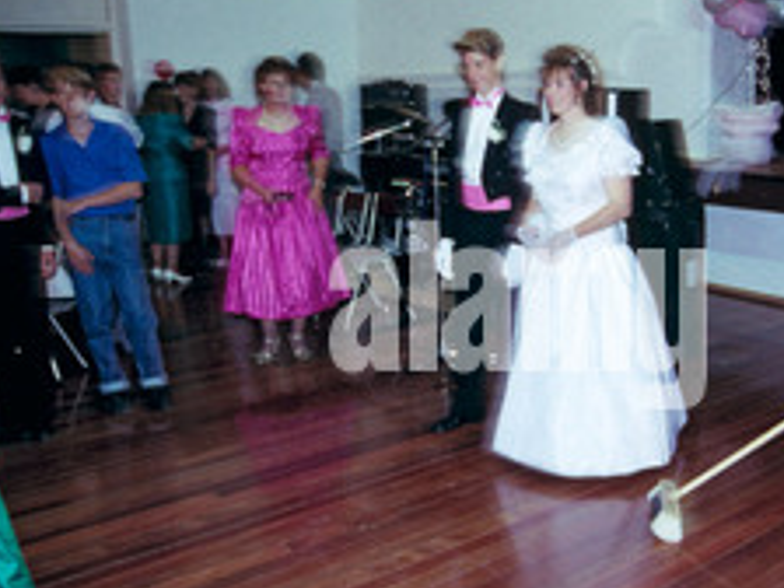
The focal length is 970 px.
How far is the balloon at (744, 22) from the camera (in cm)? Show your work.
Opposite edges: (714, 19), (769, 19)
True span ≈ 32.4 cm
Span in pixels = 769 - 714 = 55 px
Depth = focal length * true span / span in pixels = 970 * 32.4 / 55 = 571.4 cm
